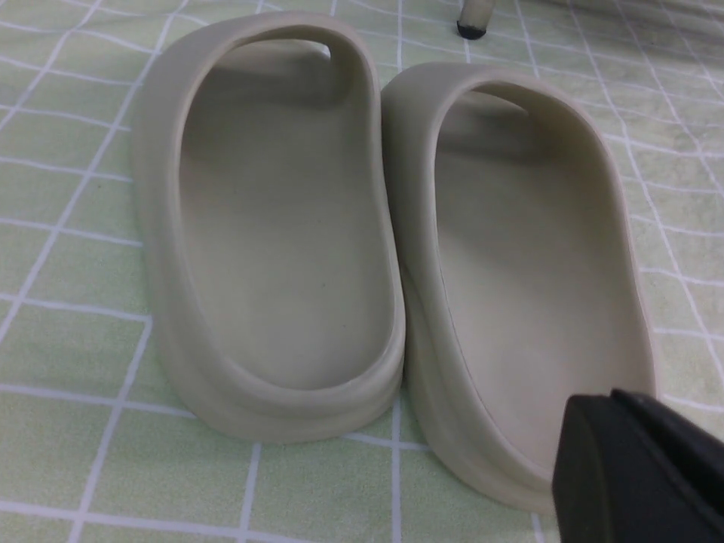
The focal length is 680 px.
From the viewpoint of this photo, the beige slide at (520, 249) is 302 mm away.
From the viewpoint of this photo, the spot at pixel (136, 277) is 272 mm away.
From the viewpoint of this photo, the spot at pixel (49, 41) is 383 mm away.
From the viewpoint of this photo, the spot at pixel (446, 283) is 273 mm away.
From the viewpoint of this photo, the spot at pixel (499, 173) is 324 mm away.
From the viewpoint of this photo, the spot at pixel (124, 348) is 247 mm away.
